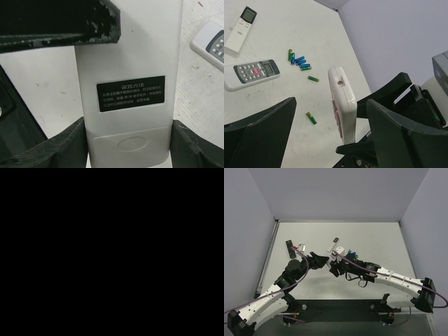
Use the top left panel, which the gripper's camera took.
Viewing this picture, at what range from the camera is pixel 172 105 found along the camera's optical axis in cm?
12.0

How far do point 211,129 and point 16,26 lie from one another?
0.307 metres

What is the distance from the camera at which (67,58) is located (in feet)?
1.283

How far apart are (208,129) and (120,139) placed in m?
0.235

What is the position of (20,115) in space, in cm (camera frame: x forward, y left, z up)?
(38.7, 15.9, -5.6)

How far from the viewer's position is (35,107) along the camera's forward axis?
0.384m

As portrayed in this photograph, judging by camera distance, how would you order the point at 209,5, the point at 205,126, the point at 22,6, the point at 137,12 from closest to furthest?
the point at 22,6
the point at 137,12
the point at 205,126
the point at 209,5

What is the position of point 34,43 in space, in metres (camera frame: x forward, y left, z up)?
(0.078, 0.027, 0.014)

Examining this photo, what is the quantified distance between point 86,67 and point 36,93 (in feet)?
1.022

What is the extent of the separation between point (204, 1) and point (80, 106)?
27.5 cm

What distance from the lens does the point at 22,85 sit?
1.314 feet

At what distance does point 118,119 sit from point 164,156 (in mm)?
45

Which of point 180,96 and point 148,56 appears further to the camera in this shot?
point 180,96

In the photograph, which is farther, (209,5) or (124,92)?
(209,5)

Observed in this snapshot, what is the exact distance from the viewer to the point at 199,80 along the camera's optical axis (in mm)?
327

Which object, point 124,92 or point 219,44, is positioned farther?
point 219,44

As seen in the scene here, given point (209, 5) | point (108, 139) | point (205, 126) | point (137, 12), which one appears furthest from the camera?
point (209, 5)

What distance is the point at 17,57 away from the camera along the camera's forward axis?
0.417 metres

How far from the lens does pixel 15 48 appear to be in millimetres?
78

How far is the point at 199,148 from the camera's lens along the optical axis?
0.285 ft

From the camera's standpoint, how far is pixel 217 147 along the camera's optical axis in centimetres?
8.8

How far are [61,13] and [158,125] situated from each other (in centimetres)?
8.1

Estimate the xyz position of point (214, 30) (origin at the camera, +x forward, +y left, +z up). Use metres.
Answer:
(0.325, -0.161, 0.084)
